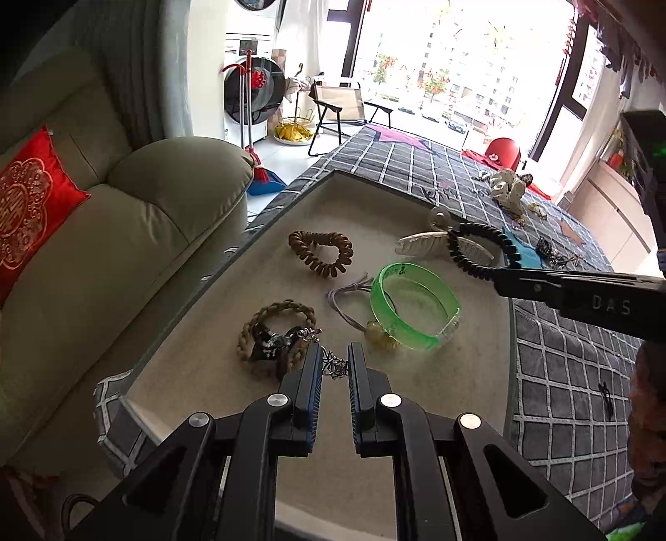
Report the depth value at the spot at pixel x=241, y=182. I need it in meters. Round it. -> 0.47
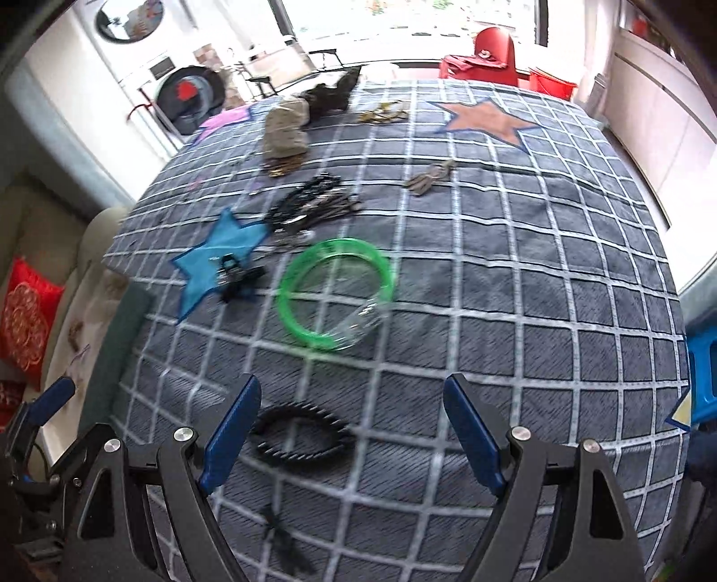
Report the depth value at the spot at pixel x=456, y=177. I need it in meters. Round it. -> 0.21
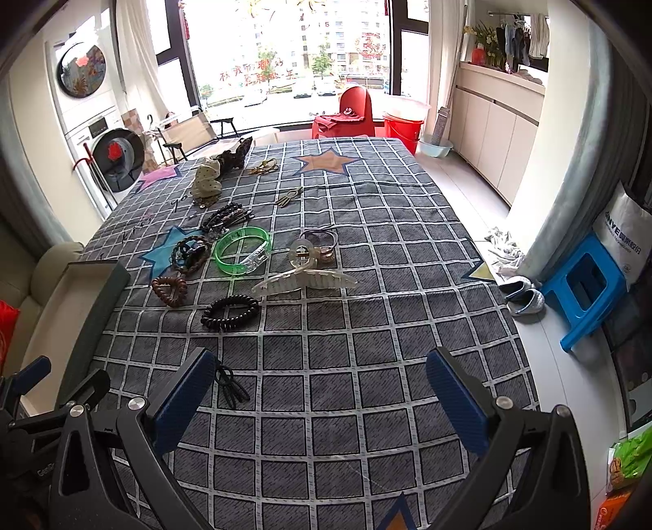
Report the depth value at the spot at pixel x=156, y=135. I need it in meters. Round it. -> 1.41
